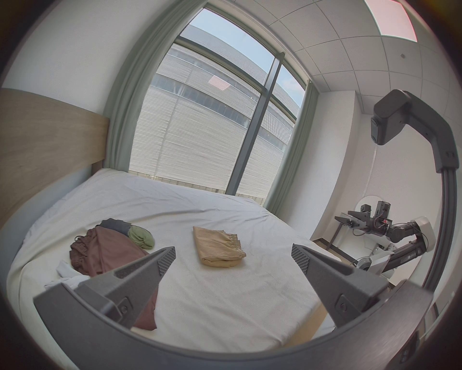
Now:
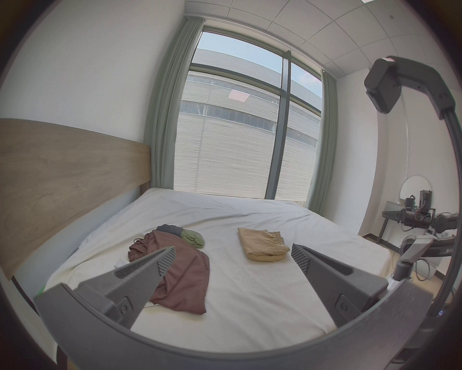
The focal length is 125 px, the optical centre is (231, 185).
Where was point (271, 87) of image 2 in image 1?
[255, 83]
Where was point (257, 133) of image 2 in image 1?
[228, 125]
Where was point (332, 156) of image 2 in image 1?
[297, 163]
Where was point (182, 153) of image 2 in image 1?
[147, 132]
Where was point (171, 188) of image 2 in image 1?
[126, 170]
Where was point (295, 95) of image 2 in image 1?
[276, 96]
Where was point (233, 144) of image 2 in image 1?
[201, 132]
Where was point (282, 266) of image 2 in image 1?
[238, 273]
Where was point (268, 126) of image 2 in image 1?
[241, 120]
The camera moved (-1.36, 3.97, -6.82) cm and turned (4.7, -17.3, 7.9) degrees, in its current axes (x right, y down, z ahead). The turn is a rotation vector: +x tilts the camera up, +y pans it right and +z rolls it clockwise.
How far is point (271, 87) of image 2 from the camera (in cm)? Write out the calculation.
In image 1: (255, 83)
Lens distortion: too large to triangulate
Depth by eye ≈ 152.0 cm
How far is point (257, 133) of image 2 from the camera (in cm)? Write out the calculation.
In image 1: (228, 125)
Lens distortion: small
Corrected for the turn = (228, 125) rotated by (-4.7, 17.3, -7.9) degrees = (258, 134)
Parallax in x = 258 − 257 = 1 px, too small to triangulate
Depth by eye ≈ 165.9 cm
